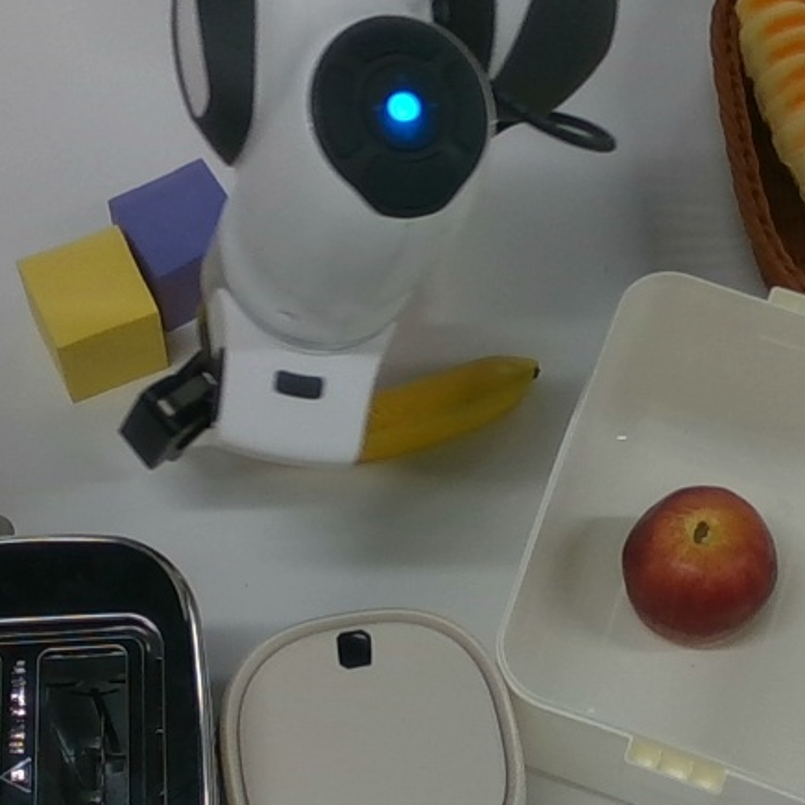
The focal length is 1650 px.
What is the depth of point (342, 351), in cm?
70.8
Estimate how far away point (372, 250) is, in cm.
60.7
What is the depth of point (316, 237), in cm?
60.7
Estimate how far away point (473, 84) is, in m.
0.595
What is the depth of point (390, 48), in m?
0.585
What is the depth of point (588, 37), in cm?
67.0
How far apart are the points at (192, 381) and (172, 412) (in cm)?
2.1
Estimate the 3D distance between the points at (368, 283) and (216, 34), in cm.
11.1
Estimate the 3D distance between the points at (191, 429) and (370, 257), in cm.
25.1
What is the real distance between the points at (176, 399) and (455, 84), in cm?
25.9
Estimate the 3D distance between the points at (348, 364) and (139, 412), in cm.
14.4
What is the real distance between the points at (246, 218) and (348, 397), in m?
0.102
